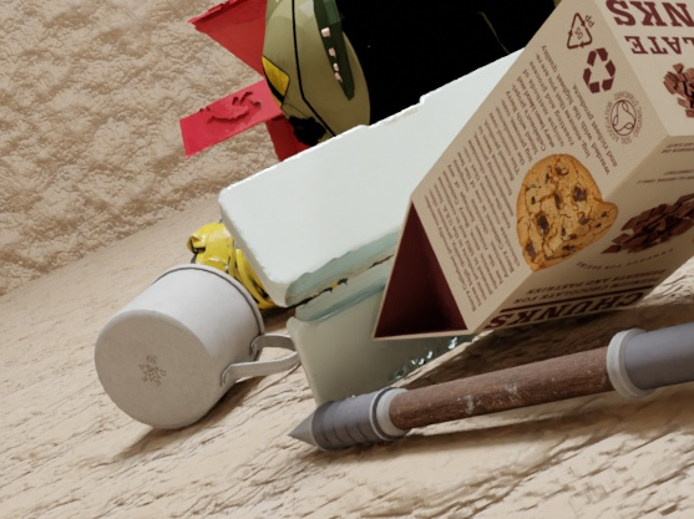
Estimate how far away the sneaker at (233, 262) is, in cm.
85.8
